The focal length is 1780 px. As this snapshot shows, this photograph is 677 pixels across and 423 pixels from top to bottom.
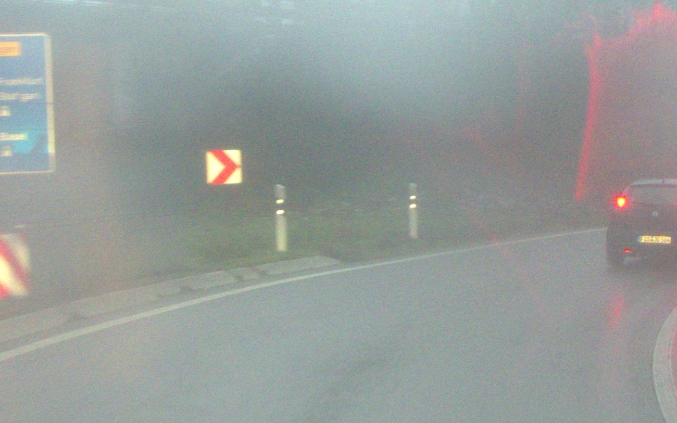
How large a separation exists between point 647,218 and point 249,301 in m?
6.25

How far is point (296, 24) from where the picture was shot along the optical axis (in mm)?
26155

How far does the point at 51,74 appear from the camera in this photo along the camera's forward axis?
136 feet

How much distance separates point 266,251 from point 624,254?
5552 mm

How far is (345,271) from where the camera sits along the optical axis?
1006 inches

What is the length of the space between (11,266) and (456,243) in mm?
15506

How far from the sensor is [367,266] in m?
26.6

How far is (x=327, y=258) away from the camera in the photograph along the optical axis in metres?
26.4

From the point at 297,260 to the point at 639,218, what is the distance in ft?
17.5

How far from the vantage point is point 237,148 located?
1028 inches

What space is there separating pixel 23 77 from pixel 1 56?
2.26 ft

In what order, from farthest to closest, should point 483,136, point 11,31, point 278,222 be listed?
1. point 483,136
2. point 11,31
3. point 278,222

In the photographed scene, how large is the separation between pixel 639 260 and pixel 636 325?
989mm

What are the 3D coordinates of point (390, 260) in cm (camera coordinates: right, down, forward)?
(78, 73, 2661)

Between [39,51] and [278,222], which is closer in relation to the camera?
[278,222]

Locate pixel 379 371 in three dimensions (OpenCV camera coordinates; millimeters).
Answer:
(601, 2320, 26071)

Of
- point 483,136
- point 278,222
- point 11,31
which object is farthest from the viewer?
point 483,136

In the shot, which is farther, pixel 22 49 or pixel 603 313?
pixel 22 49

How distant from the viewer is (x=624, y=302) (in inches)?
1074

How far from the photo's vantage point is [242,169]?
26.2 meters

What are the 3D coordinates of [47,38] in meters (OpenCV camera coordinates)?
(-6.78, -4.01, 41.35)

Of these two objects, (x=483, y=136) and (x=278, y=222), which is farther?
(x=483, y=136)

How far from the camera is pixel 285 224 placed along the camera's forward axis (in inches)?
1034
